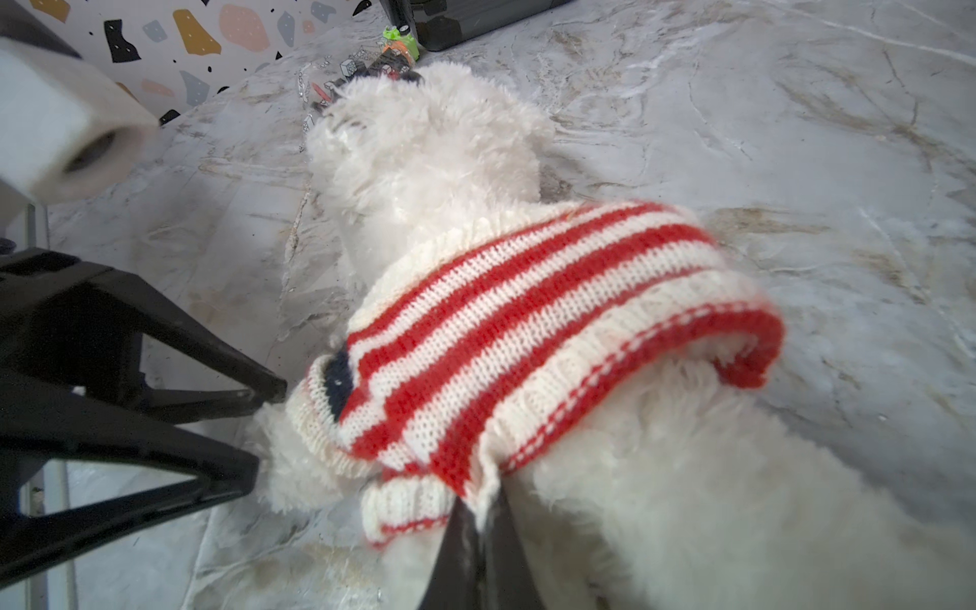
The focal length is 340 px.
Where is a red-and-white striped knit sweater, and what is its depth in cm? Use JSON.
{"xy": [513, 318], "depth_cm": 9.5}
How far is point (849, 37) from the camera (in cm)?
28.1
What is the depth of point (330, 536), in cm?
15.8
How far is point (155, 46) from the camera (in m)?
0.459
